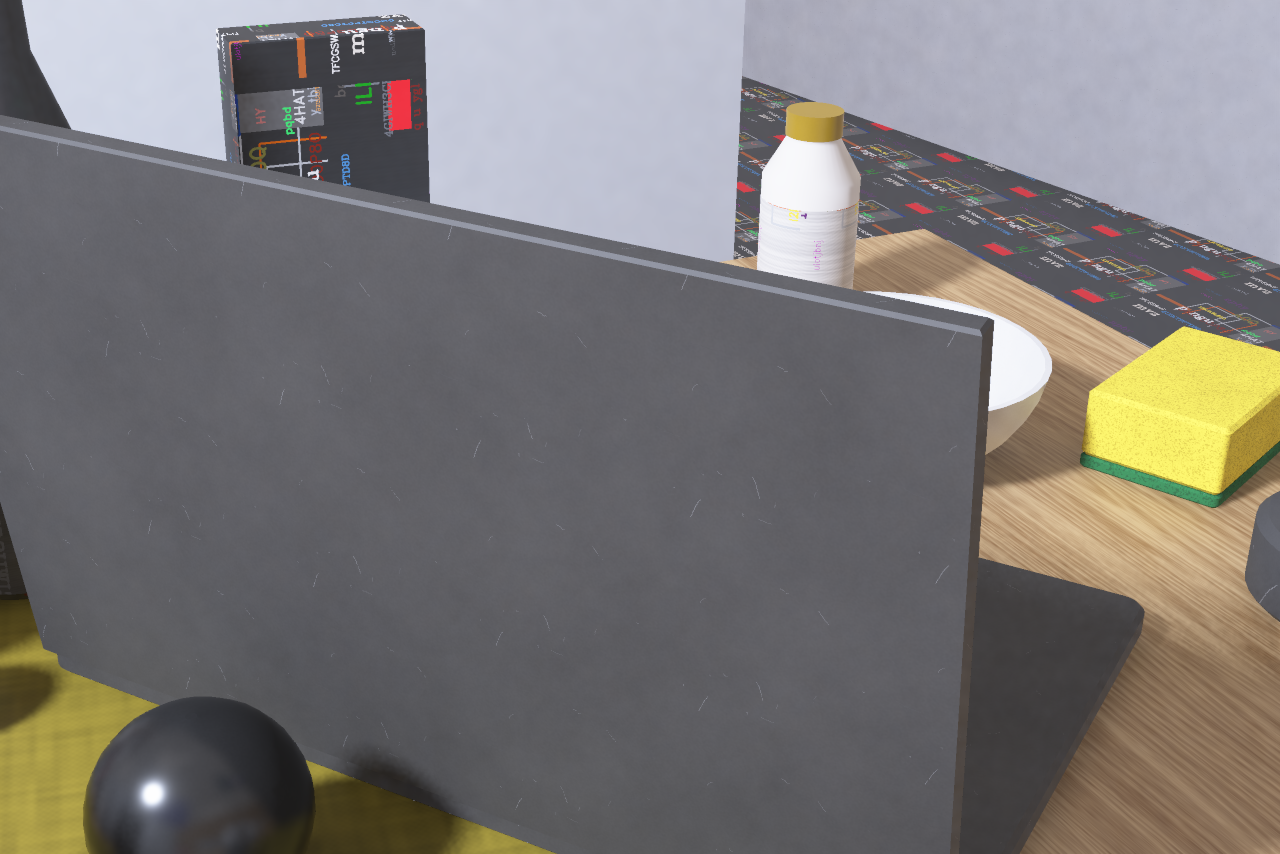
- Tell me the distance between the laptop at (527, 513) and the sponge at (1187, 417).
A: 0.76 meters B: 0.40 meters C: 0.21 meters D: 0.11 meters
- B
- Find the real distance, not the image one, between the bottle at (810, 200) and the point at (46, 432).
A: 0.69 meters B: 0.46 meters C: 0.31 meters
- B
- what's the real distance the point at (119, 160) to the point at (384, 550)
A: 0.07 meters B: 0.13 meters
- B
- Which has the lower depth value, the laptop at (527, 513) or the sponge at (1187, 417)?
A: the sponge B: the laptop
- B
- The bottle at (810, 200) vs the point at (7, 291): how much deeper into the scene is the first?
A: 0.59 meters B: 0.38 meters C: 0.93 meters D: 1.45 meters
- B
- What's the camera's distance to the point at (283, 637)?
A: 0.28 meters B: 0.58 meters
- B
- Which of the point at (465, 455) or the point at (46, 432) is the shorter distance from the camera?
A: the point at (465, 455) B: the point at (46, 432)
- A
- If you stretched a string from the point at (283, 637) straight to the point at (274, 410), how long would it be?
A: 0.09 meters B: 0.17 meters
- A
